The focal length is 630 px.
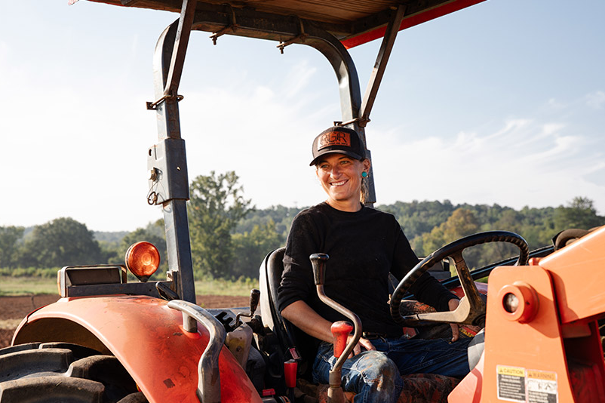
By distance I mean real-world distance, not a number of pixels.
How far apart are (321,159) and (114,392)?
130cm

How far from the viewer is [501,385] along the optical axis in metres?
1.59

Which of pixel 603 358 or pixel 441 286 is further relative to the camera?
pixel 441 286

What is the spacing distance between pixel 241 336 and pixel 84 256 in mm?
82008

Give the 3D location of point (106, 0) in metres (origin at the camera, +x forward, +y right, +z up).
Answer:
(2.66, -0.83, 0.85)

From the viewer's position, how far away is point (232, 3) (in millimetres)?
2893

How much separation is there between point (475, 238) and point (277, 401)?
0.89 metres

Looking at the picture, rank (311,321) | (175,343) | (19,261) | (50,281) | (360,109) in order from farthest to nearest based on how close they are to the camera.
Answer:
(19,261), (50,281), (360,109), (311,321), (175,343)

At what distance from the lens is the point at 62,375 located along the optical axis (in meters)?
2.10

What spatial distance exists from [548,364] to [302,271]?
47.6 inches

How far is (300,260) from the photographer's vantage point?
2.58m

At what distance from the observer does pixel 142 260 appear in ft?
8.62

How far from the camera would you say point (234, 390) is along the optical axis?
1.94 m

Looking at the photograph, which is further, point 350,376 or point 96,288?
point 96,288

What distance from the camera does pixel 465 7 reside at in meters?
3.05

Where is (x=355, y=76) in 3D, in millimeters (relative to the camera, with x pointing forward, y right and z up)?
(3276, 278, 653)

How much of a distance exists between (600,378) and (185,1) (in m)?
1.99

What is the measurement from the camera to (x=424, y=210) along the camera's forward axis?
232 ft

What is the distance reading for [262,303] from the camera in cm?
275

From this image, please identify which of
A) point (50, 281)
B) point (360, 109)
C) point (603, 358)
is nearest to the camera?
point (603, 358)

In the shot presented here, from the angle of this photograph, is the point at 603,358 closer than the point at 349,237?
Yes

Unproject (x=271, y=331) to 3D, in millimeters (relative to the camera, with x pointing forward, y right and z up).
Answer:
(2668, -131, -556)

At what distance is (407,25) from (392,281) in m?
1.32
